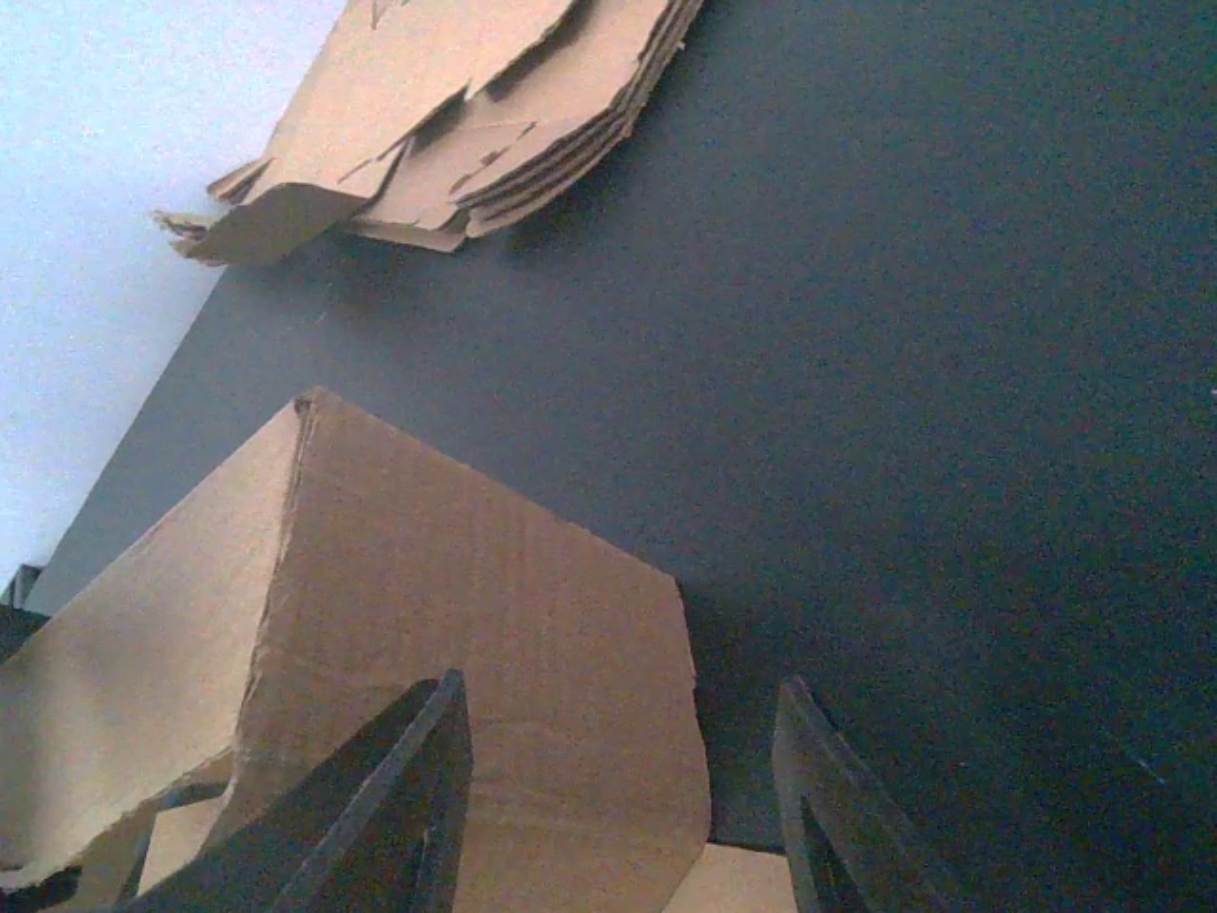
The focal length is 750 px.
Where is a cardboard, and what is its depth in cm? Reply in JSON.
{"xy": [345, 562], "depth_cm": 9.9}
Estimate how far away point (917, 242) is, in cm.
15.9
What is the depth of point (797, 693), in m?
0.09
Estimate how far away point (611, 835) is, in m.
0.12
